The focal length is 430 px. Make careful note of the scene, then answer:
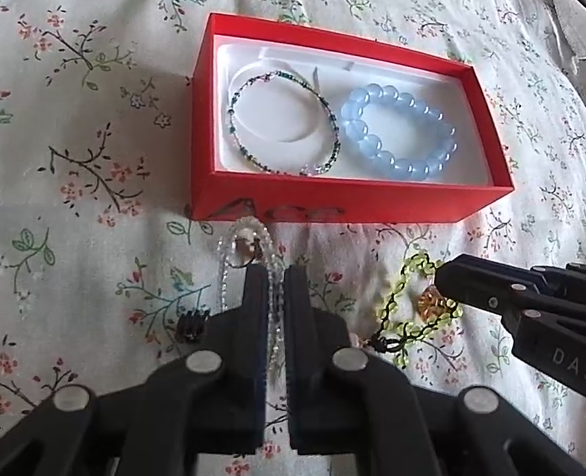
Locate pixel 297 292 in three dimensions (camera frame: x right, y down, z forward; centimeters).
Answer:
(0.1, 1.4, 10.9)

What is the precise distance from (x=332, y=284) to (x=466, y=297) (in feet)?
0.238

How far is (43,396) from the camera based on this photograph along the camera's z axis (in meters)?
0.158

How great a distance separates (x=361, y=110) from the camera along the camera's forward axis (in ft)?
0.726

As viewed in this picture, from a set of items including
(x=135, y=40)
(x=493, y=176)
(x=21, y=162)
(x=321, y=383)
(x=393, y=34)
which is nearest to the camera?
(x=321, y=383)

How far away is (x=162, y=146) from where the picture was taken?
218mm

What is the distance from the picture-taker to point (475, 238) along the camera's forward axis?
281 mm

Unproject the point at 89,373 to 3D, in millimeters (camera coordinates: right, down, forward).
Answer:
(-90, 64, 171)

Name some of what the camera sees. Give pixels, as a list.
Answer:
- clear bead bracelet [247,238]

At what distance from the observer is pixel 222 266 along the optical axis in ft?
0.698

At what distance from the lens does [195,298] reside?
20.2 centimetres

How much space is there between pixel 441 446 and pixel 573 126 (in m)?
0.470

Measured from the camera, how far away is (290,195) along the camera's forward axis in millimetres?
192

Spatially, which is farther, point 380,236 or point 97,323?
point 380,236

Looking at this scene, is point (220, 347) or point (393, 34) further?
point (393, 34)

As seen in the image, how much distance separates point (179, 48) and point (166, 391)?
222 millimetres

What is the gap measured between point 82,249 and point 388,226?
0.173 meters

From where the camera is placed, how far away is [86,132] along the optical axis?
19.5cm
